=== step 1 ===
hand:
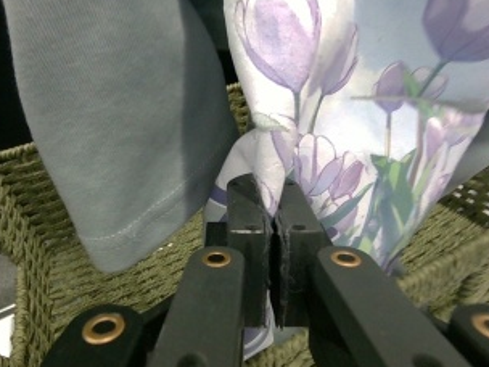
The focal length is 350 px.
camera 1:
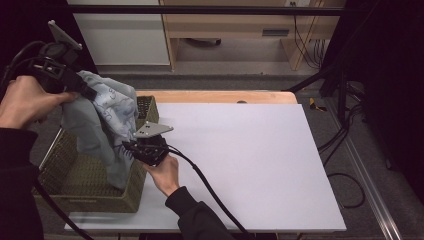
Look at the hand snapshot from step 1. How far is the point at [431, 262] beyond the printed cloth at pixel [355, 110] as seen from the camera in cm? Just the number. 3.8
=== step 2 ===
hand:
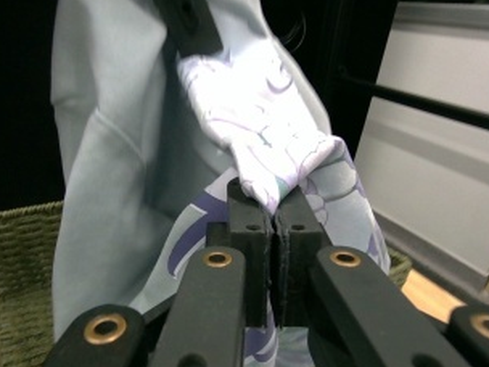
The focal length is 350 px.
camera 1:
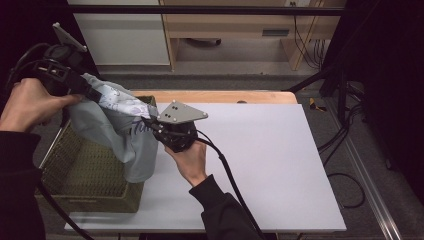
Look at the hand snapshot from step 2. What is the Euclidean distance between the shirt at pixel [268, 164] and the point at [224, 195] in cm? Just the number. 1.7
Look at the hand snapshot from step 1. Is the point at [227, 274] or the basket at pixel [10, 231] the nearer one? point at [227, 274]
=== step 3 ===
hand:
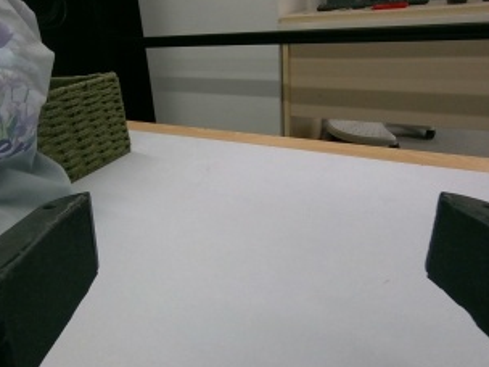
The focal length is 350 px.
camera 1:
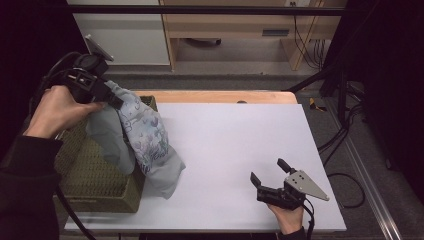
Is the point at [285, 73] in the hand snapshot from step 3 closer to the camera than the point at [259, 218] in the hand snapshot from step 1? Nope
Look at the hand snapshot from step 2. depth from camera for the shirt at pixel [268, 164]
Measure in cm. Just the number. 10.2
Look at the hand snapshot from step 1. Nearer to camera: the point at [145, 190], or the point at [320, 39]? point at [320, 39]
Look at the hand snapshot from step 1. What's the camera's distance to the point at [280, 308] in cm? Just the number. 8.3
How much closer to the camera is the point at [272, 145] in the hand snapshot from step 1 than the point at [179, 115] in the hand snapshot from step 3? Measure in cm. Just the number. 177.0
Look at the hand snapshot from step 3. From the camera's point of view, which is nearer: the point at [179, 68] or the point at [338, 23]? point at [338, 23]
